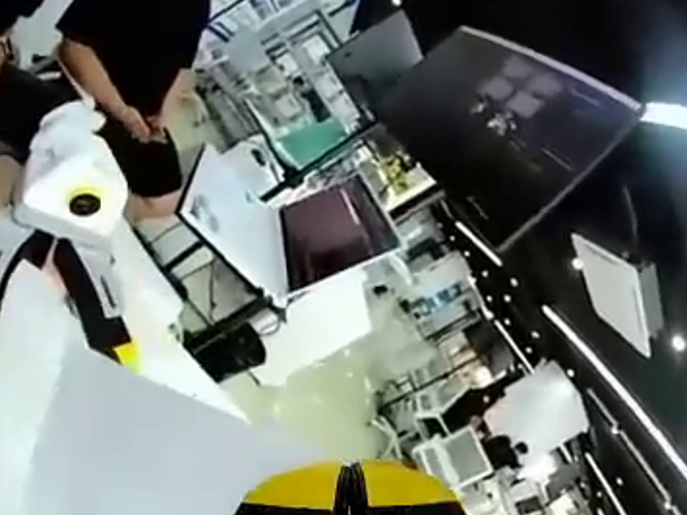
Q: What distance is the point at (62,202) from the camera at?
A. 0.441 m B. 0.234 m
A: B.
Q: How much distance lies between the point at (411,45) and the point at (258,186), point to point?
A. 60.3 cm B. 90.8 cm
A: B.
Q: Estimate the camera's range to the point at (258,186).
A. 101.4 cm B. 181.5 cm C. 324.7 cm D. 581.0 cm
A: B.
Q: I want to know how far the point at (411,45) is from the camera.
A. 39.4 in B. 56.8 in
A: B.
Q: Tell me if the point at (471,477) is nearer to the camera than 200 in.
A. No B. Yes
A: B.
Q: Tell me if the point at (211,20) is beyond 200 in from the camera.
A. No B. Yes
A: A.
